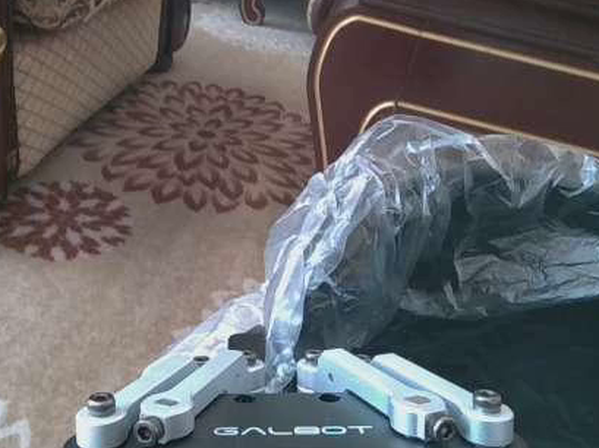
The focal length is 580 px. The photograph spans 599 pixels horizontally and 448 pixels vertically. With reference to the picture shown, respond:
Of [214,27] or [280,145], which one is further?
[214,27]

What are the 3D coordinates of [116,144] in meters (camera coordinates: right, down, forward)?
(-0.362, -0.158, 1.108)

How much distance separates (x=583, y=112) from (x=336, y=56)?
0.30 metres

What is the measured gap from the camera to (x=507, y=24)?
671 mm

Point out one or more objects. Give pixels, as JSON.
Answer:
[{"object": "crinkly clear plastic bag", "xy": [462, 226]}]

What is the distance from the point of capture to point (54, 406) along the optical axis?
62.1 cm

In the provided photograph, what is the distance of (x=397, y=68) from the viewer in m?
0.72

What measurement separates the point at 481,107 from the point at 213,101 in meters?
0.78

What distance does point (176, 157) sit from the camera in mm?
1119

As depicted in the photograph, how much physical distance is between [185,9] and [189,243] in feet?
2.47

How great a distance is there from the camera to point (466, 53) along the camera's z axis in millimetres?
697

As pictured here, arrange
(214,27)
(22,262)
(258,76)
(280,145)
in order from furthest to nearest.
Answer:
(214,27), (258,76), (280,145), (22,262)

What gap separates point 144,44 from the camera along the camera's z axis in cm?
124.8

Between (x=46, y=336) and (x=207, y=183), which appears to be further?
(x=207, y=183)

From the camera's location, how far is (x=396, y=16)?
68.5 cm

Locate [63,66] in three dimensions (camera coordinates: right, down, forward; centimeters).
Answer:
(-38.4, -25.7, 89.9)

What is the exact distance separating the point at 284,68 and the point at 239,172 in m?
0.64

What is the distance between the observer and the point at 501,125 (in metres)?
0.74
